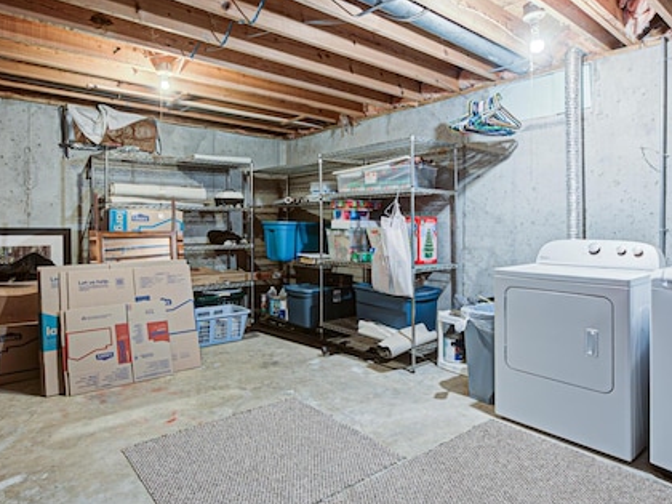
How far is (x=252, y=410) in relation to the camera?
273 centimetres

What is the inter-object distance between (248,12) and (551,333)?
2373mm

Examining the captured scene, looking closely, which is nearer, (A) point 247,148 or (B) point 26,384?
(B) point 26,384

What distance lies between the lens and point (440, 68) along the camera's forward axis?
358 cm

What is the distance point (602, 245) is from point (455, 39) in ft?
4.90

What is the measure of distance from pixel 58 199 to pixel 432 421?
3898mm

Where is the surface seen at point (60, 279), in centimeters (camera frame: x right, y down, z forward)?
(-190, 19, 318)

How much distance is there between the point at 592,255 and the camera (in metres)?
2.62

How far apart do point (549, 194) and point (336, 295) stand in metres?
2.14

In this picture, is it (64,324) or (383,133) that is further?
(383,133)

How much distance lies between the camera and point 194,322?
3.67m

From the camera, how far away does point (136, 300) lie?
3455 millimetres

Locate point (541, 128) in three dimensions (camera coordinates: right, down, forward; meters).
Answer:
(1.48, -0.88, 3.21)

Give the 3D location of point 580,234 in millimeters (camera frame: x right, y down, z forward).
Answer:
(1616, -116, 2957)

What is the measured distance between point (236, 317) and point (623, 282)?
3.24 meters

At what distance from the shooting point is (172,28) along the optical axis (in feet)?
8.64

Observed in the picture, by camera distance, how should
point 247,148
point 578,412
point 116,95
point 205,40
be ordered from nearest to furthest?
point 578,412, point 205,40, point 116,95, point 247,148

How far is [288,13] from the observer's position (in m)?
2.66

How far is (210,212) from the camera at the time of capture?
5.22 metres

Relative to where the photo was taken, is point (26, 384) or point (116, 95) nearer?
point (26, 384)

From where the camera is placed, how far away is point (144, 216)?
4099mm

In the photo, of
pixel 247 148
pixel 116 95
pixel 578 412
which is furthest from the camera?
pixel 247 148

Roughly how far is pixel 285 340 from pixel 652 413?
3034 mm
